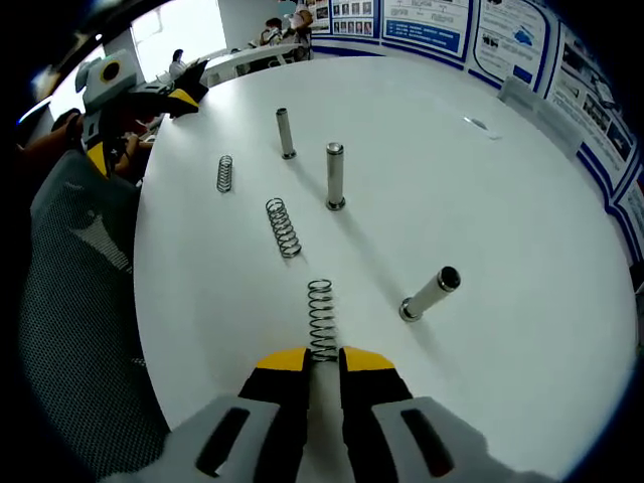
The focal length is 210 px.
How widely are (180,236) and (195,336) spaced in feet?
0.32

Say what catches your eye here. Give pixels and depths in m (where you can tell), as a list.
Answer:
- mesh chair (81, 281)
- leaning pin (432, 293): 0.091 m

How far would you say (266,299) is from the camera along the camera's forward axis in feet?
0.46

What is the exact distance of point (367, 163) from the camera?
20.7 centimetres

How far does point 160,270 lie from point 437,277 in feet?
0.70

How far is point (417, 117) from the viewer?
0.27 m

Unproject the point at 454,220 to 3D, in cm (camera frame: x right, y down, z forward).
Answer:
(11.7, -2.6, 16.7)

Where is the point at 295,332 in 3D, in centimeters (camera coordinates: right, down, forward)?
(-2.0, 5.3, 12.7)

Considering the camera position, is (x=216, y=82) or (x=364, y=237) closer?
(x=364, y=237)

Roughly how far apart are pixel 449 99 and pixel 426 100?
10.7 centimetres

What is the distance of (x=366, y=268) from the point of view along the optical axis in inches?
5.83

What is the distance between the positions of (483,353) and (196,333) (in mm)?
210

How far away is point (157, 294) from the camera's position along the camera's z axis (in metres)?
0.14

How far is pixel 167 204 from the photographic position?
0.20 m

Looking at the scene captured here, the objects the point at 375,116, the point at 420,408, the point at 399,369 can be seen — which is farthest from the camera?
the point at 375,116

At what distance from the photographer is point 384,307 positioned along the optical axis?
0.13 meters

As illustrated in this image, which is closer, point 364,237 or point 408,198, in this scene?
point 364,237

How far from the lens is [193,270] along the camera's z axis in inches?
5.98
